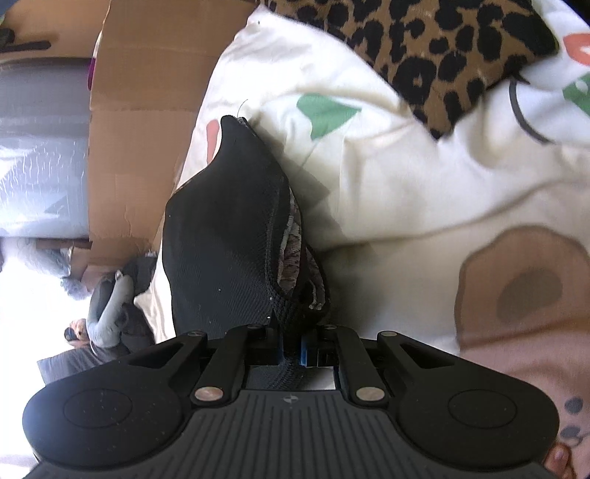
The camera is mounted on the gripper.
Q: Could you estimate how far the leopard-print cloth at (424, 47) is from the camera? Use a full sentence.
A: The leopard-print cloth at (424, 47) lies at roughly 10.6 cm from the camera.
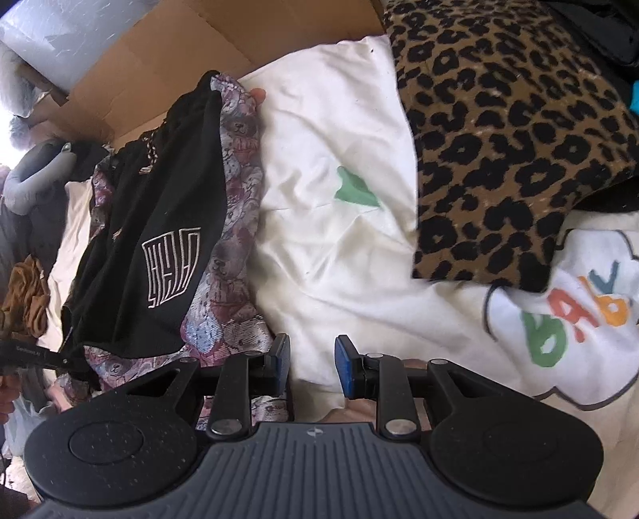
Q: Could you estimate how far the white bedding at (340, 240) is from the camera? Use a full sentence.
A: The white bedding at (340, 240) lies at roughly 22.6 cm from the camera.
